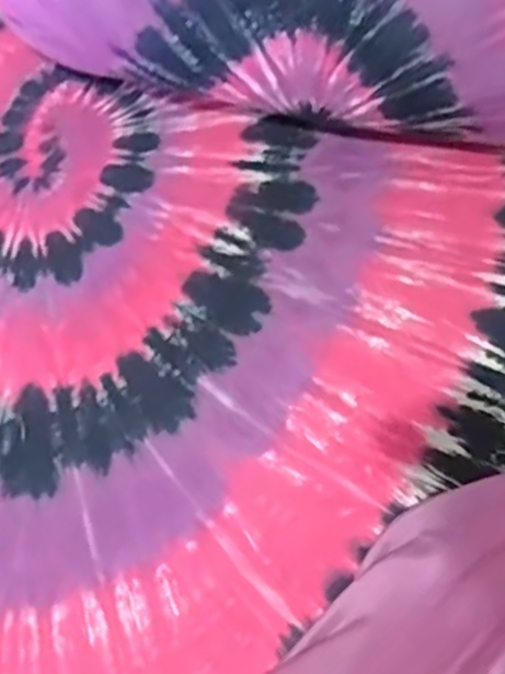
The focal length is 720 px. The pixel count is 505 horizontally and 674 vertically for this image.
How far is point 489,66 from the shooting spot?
78.1cm

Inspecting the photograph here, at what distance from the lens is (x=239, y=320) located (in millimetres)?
850

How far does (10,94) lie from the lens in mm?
990

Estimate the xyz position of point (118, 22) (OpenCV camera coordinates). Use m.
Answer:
(-0.142, -0.340, 0.844)

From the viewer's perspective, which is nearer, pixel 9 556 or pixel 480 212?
pixel 9 556

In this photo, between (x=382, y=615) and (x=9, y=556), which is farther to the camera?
(x=9, y=556)

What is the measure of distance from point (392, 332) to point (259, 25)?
364 mm

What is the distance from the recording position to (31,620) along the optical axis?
0.735m

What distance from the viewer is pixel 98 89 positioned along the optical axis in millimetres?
981

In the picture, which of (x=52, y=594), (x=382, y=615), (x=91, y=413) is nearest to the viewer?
(x=382, y=615)

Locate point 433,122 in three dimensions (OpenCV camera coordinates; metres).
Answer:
(0.208, -0.243, 0.835)

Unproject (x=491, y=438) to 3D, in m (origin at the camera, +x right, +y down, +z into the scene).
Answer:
(0.262, 0.112, 0.764)

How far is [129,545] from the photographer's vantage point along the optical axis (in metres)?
0.759

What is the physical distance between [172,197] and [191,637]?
512mm

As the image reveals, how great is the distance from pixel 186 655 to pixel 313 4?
0.687 m

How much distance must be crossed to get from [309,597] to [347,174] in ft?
1.673

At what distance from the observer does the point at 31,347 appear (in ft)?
2.803

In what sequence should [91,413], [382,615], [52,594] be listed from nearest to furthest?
[382,615], [52,594], [91,413]

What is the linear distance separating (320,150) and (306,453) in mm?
390

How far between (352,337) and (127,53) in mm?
409

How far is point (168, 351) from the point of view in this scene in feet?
2.759

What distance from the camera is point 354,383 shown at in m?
0.808

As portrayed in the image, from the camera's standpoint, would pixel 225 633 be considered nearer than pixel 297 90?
Yes
